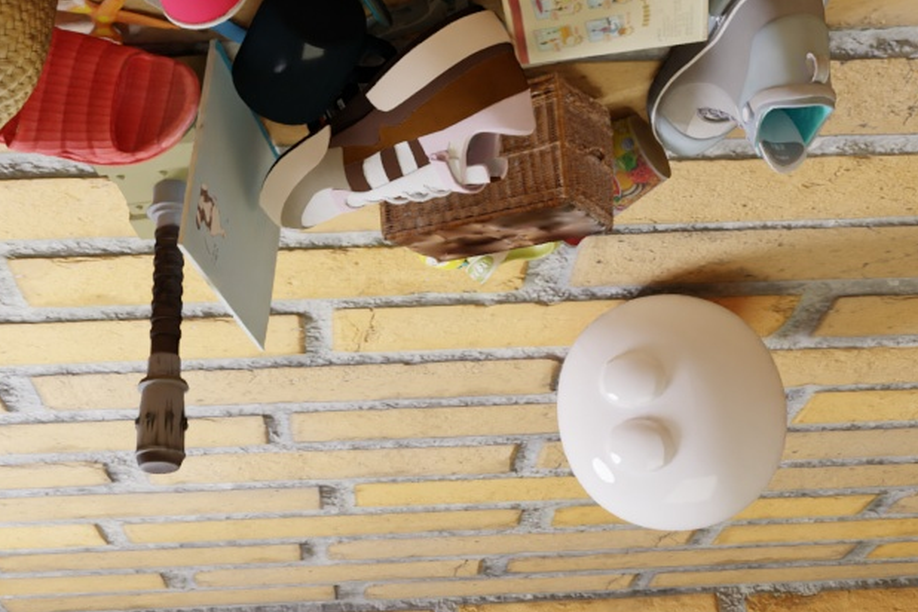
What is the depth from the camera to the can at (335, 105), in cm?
118.4
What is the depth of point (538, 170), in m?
1.13
